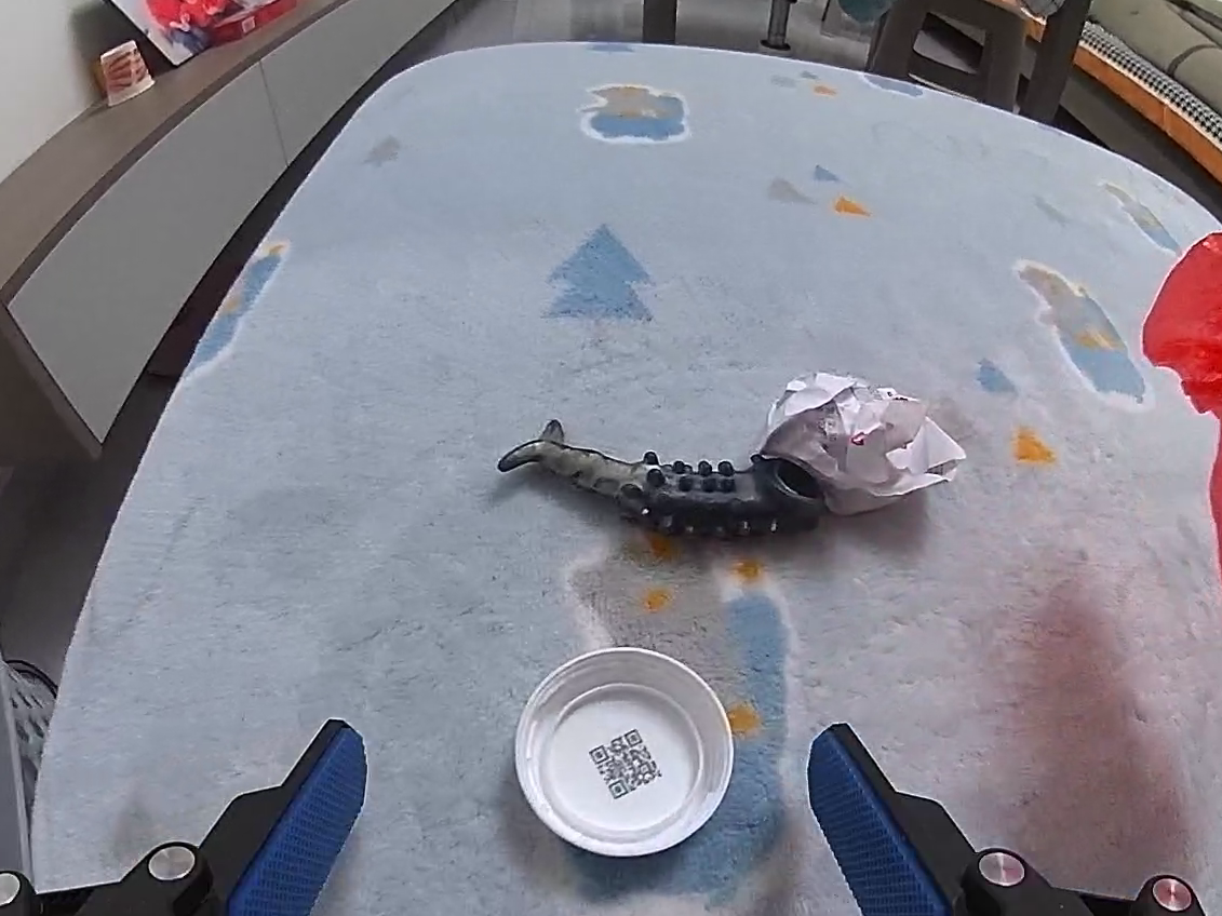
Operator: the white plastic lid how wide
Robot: 4.1cm
